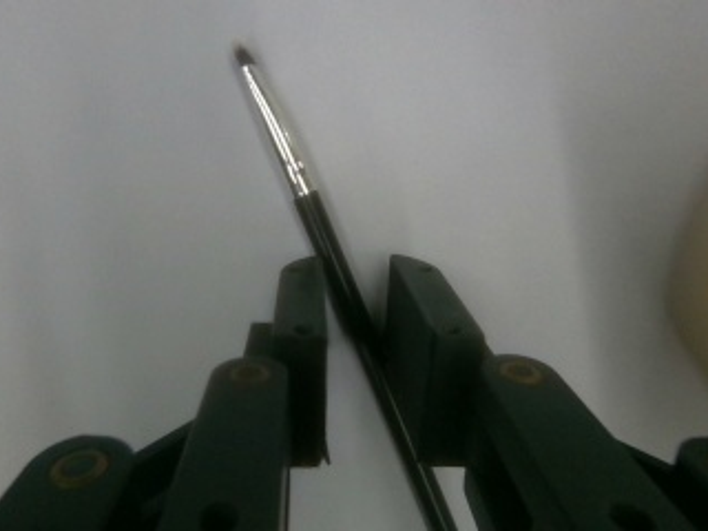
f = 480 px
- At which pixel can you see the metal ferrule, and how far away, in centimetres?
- column 286, row 149, 11.0 cm
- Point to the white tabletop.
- column 9, row 167
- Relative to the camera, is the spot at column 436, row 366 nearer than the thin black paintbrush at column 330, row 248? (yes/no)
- yes
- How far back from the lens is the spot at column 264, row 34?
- 10.8 cm
